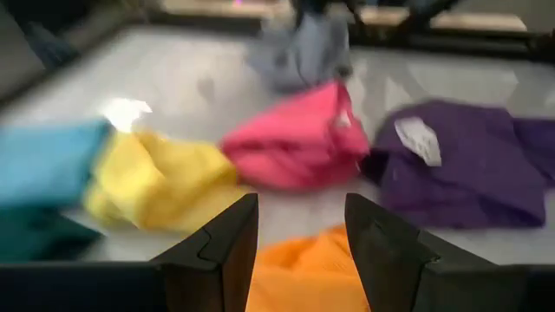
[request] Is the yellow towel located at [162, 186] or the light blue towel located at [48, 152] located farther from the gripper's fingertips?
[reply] the light blue towel
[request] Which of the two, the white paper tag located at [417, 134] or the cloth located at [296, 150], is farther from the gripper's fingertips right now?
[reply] the white paper tag
